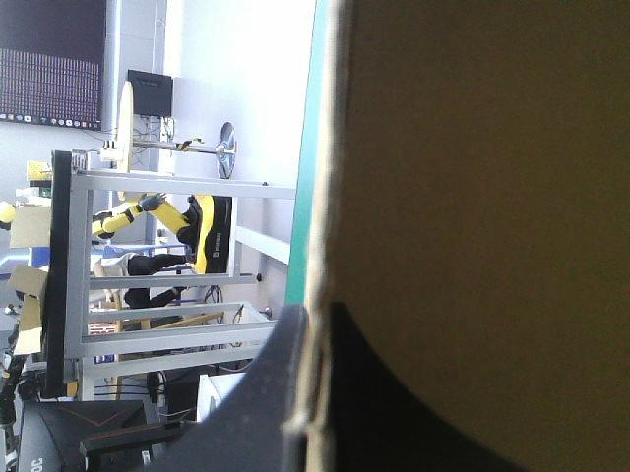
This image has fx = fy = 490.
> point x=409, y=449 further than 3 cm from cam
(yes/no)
yes
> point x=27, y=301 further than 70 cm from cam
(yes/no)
yes
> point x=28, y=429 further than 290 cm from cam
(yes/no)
no
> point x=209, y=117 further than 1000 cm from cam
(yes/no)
no
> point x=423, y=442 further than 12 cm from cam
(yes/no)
no
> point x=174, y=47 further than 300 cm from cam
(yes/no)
yes
